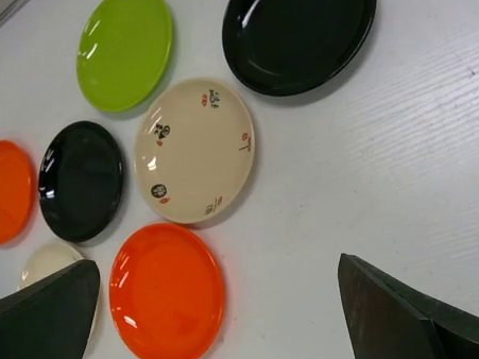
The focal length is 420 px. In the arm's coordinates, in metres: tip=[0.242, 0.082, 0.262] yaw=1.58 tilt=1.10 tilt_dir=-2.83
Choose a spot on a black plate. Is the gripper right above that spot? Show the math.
Black plate: pixel (300, 13)
Where the gripper would land: (371, 267)
Error right in the image ≈ -0.046 m
Error up in the image ≈ 0.236 m
Image right, in the arm's axes = (cos(yaw), sin(yaw)) = (cos(1.58), sin(1.58)) = (-0.009, 1.000)
Image up, in the arm's axes = (-sin(yaw), cos(yaw)) = (-1.000, -0.009)
Move = error right × image right + error up × image up = -0.046 × (-0.009, 1.000) + 0.236 × (-1.000, -0.009) = (-0.236, -0.048) m
New position = tip + move = (0.242, 0.082) + (-0.236, -0.048) = (0.006, 0.034) m
Length of the move = √((-0.236)² + (-0.048)²) = 0.241 m
Lined up (within 0.02 m)? 0.241 ≥ 0.02, so no
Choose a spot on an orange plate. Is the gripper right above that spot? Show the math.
Orange plate: pixel (168, 293)
Where the gripper would land: (371, 267)
Error right in the image ≈ -0.210 m
Error up in the image ≈ -0.024 m
Image right, in the arm's axes = (cos(yaw), sin(yaw)) = (cos(1.58), sin(1.58)) = (-0.009, 1.000)
Image up, in the arm's axes = (-sin(yaw), cos(yaw)) = (-1.000, -0.009)
Move = error right × image right + error up × image up = -0.210 × (-0.009, 1.000) + (-0.024) × (-1.000, -0.009) = (0.026, -0.210) m
New position = tip + move = (0.242, 0.082) + (0.026, -0.210) = (0.268, -0.128) m
Length of the move = √(0.026² + (-0.210)²) = 0.212 m
Lined up (within 0.02 m)? 0.212 ≥ 0.02, so no
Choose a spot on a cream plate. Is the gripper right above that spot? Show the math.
Cream plate: pixel (195, 146)
Where the gripper would land: (371, 267)
Error right in the image ≈ -0.172 m
Error up in the image ≈ 0.131 m
Image right, in the arm's axes = (cos(yaw), sin(yaw)) = (cos(1.58), sin(1.58)) = (-0.009, 1.000)
Image up, in the arm's axes = (-sin(yaw), cos(yaw)) = (-1.000, -0.009)
Move = error right × image right + error up × image up = -0.172 × (-0.009, 1.000) + 0.131 × (-1.000, -0.009) = (-0.129, -0.173) m
New position = tip + move = (0.242, 0.082) + (-0.129, -0.173) = (0.113, -0.091) m
Length of the move = √((-0.129)² + (-0.173)²) = 0.216 m
Lined up (within 0.02 m)? 0.216 ≥ 0.02, so no
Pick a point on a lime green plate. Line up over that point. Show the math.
Lime green plate: pixel (125, 44)
Where the gripper would land: (371, 267)
Error right in the image ≈ -0.263 m
Error up in the image ≈ 0.268 m
Image right, in the arm's axes = (cos(yaw), sin(yaw)) = (cos(1.58), sin(1.58)) = (-0.009, 1.000)
Image up, in the arm's axes = (-sin(yaw), cos(yaw)) = (-1.000, -0.009)
Move = error right × image right + error up × image up = -0.263 × (-0.009, 1.000) + 0.268 × (-1.000, -0.009) = (-0.266, -0.265) m
New position = tip + move = (0.242, 0.082) + (-0.266, -0.265) = (-0.024, -0.183) m
Length of the move = √((-0.266)² + (-0.265)²) = 0.375 m
Lined up to begin with (within 0.02 m)? 0.375 ≥ 0.02, so no
